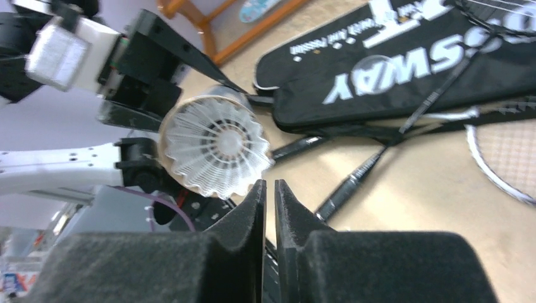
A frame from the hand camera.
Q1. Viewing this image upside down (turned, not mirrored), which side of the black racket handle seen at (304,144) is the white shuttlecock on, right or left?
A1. right

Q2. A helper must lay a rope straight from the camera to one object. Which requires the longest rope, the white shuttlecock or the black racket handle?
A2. the black racket handle

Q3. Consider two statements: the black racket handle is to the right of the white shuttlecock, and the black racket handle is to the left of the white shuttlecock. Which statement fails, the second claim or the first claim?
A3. the second claim

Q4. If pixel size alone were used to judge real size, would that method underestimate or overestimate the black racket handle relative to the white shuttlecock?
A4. underestimate

